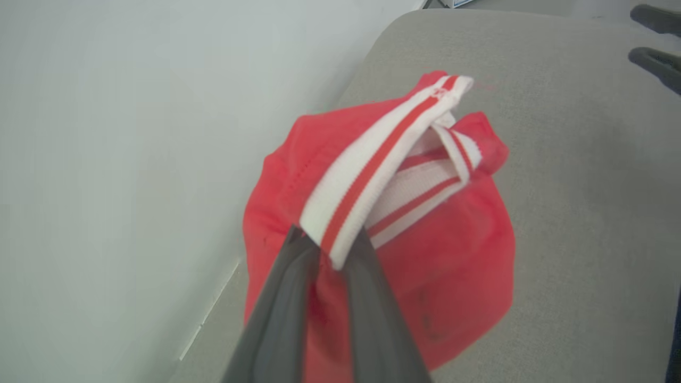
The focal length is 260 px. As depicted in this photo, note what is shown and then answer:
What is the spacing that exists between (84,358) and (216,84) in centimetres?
54.0

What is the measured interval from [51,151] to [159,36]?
19.7 cm

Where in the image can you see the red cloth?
(453, 256)

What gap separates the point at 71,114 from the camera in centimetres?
30.2

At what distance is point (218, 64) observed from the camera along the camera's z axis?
16.33 inches

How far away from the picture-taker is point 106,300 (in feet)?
1.398

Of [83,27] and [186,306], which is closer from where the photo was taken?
[83,27]

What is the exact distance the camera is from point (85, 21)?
0.279 m

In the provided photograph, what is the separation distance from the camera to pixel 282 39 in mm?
485

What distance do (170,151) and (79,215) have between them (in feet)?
0.487

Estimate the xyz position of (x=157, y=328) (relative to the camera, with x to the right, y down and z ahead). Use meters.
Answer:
(-0.383, 0.307, 0.534)

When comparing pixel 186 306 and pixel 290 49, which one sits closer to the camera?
pixel 290 49

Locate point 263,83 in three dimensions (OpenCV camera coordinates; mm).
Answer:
(-143, -188, 491)

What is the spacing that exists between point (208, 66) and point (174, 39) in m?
0.058

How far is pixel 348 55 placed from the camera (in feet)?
2.100

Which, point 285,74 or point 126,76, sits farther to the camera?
point 285,74

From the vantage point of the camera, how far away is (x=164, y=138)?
0.397 meters

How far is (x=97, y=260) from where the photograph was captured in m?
0.391
